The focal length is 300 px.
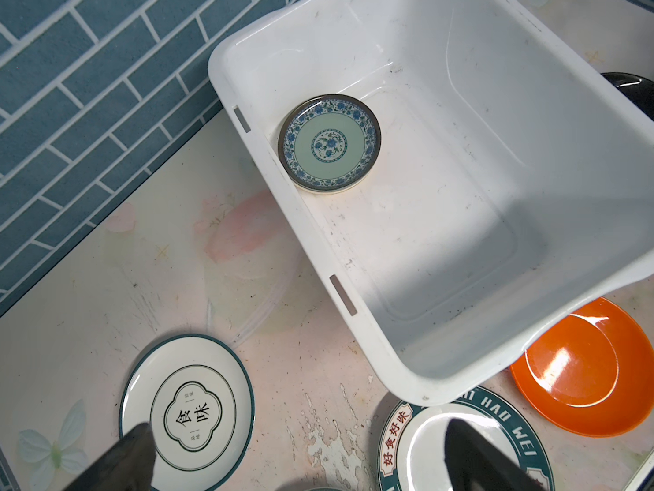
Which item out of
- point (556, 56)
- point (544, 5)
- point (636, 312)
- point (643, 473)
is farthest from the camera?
point (544, 5)

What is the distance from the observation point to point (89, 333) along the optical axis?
1.303 feet

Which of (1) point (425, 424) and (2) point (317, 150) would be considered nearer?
(1) point (425, 424)

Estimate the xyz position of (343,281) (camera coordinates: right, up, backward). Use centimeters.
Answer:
(1.3, -3.1, -26.4)

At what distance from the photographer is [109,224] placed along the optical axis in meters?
0.45

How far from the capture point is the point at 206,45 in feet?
1.42

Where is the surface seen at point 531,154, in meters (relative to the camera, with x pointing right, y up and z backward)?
(0.245, 0.101, -0.394)

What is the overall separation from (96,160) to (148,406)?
0.33 m

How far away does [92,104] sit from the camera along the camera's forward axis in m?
0.36

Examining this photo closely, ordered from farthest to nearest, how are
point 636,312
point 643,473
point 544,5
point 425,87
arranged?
point 544,5 > point 425,87 > point 636,312 > point 643,473

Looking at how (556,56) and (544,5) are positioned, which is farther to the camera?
(544,5)

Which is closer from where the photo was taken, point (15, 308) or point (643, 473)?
point (643, 473)

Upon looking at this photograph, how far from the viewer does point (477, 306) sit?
390 millimetres

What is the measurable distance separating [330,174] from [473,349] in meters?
0.28

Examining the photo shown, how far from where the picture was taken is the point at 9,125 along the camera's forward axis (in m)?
0.30

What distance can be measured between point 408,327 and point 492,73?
1.004 ft

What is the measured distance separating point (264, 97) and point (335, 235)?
208mm

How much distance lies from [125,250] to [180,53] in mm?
280

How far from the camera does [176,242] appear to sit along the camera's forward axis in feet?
1.43

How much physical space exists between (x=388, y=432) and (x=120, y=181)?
514 millimetres

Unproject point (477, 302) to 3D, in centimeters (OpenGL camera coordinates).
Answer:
(18.9, -7.0, -39.4)

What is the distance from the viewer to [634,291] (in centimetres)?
40.5

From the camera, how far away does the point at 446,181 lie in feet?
1.47
